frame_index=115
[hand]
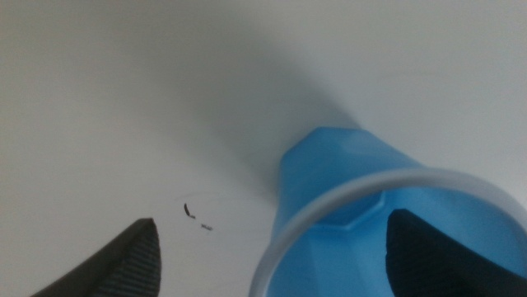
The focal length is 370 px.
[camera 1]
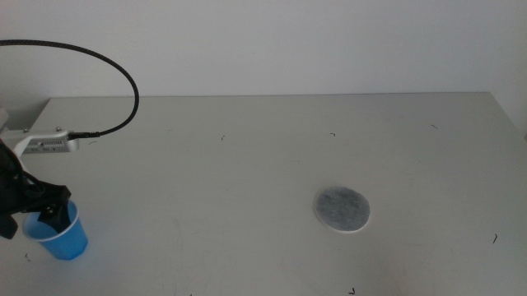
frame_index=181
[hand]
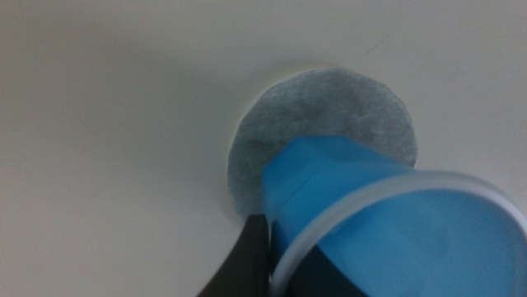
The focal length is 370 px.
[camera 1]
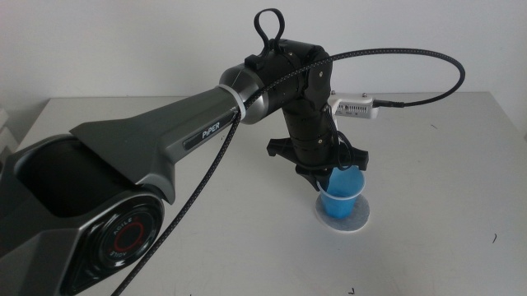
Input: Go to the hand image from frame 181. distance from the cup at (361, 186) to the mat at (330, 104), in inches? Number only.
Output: 1.8
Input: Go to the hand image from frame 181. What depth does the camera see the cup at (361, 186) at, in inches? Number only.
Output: 7.4
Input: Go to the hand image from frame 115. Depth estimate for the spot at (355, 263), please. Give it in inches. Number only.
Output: 6.6
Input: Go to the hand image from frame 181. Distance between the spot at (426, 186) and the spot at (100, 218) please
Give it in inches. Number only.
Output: 6.3
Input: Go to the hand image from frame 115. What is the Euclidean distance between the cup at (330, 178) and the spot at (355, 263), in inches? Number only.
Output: 1.6
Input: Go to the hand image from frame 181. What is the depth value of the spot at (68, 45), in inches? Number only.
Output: 6.1
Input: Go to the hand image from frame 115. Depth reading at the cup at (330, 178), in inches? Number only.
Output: 6.3
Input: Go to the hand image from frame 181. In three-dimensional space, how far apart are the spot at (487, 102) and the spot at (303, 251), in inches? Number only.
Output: 6.0
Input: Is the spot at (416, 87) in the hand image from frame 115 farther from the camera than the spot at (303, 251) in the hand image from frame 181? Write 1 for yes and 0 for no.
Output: 1
